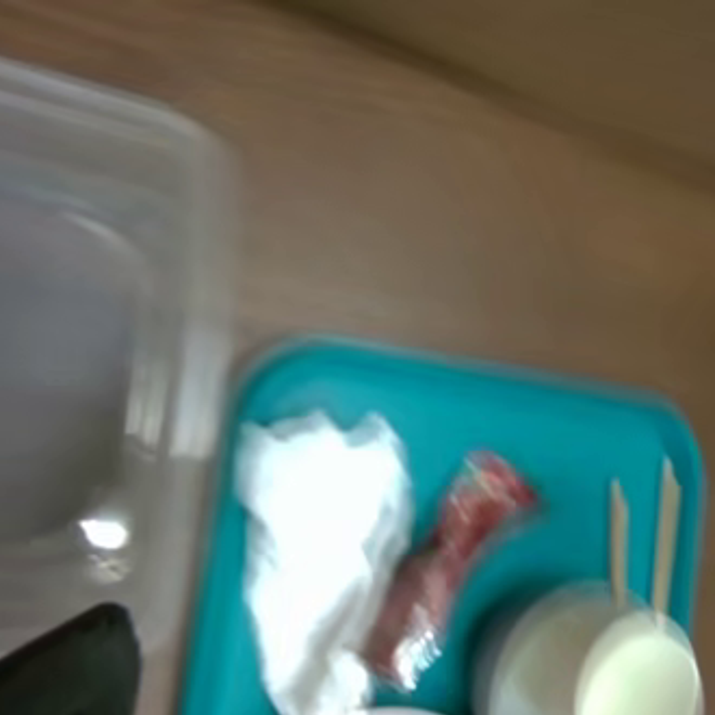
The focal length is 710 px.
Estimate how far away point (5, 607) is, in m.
0.301
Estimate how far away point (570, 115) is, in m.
0.444
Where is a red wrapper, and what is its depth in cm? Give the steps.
Position in the image: (492, 495)
Endpoints: (378, 674), (510, 467)
Apparent size = √((510 − 378)² + (674 − 467)²) = 246 px
Real size ≈ 13.3 cm
Distance = focal length × real size ÷ apparent size = 710 × 13.3 ÷ 246 = 38.4 cm
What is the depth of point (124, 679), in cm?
9.2
